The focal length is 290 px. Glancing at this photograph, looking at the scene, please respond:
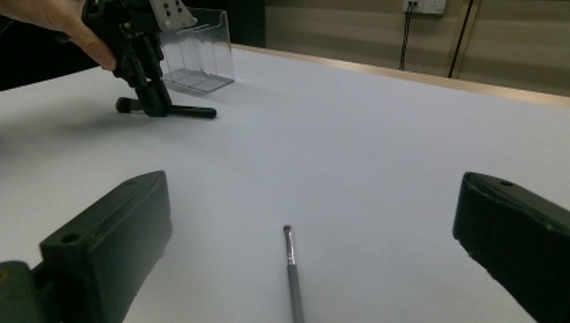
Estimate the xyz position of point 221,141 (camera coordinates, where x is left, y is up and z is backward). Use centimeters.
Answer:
(6.7, 2.0, -31.1)

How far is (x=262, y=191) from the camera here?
244mm

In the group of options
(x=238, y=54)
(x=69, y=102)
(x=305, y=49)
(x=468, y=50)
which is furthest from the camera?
(x=305, y=49)

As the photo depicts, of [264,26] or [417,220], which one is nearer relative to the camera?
[417,220]

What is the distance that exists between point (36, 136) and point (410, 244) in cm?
41.0

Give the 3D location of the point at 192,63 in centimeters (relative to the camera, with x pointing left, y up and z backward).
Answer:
(12.8, 13.6, -40.7)

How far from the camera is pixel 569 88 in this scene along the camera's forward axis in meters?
1.163

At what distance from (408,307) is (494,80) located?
4.851ft

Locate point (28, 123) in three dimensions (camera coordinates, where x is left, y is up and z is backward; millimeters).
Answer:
(325, 48, -369)

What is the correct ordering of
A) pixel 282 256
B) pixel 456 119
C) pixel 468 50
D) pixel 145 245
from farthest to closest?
pixel 468 50, pixel 456 119, pixel 282 256, pixel 145 245

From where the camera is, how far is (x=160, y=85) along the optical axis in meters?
0.362

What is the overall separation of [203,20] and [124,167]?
260mm

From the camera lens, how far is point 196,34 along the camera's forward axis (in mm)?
379

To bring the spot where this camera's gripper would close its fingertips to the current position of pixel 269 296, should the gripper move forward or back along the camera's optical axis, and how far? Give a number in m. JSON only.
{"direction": "forward", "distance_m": 0.057}

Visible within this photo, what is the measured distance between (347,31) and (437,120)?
51.94 inches

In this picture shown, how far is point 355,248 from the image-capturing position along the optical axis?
19.3cm

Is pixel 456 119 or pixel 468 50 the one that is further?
pixel 468 50

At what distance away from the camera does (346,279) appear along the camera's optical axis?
0.176 meters

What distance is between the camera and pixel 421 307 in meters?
0.159

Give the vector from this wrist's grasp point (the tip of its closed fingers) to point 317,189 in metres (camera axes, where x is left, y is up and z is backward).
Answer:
(-0.019, -0.017, -0.131)

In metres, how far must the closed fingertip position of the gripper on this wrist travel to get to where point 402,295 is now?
0.105

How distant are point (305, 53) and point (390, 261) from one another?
162.7 centimetres

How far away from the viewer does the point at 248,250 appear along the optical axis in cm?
19.6

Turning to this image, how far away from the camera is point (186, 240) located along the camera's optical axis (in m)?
0.206

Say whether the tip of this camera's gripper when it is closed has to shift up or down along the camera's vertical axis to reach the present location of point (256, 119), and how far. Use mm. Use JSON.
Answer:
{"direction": "up", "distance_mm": 57}

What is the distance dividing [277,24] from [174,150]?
1.562 meters

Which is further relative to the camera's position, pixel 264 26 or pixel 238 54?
pixel 264 26
